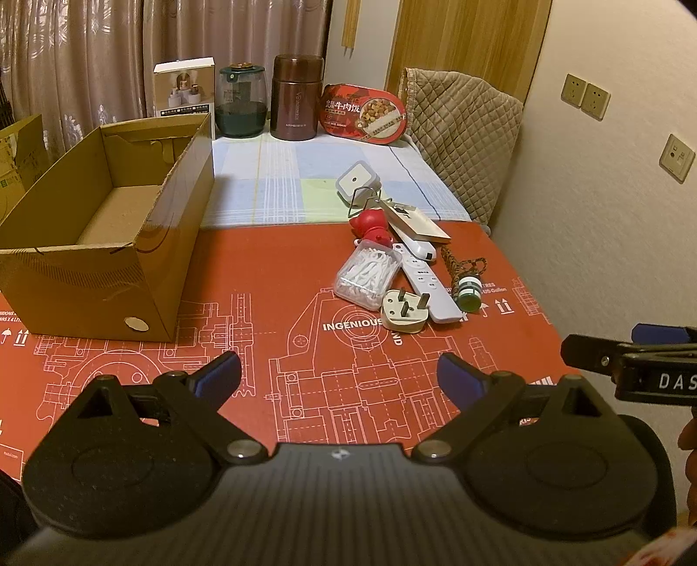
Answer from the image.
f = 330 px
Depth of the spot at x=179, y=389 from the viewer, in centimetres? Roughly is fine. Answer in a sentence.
The spot at x=179, y=389 lies at roughly 8 centimetres from the camera.

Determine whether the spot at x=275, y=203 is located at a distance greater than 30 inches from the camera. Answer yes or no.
no

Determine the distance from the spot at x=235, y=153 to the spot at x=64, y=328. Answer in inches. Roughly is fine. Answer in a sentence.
In the real scene, the spot at x=235, y=153 and the spot at x=64, y=328 are separated by 19 inches, point to point.

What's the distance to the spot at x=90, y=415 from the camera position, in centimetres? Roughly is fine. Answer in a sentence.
The camera is separated from the spot at x=90, y=415 by 6 centimetres.

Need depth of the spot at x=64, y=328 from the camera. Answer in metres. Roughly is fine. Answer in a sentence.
The range from the camera to the spot at x=64, y=328 is 0.26 metres.

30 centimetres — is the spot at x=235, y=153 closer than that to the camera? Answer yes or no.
no

